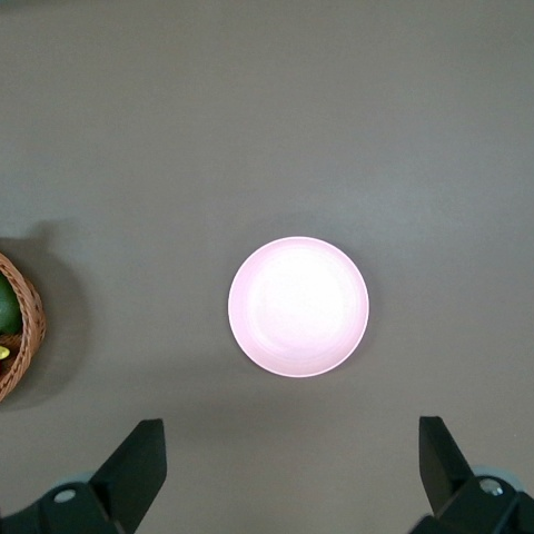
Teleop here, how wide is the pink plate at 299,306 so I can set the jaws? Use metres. about 0.197 m
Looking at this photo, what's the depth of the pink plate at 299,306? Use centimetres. about 62.3 cm
